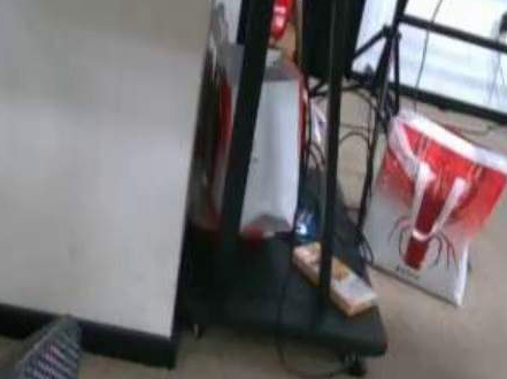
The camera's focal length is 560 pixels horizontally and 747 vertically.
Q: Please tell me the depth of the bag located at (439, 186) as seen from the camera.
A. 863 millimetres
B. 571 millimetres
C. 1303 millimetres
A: C
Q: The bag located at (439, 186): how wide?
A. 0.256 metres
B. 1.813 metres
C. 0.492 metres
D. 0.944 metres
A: A
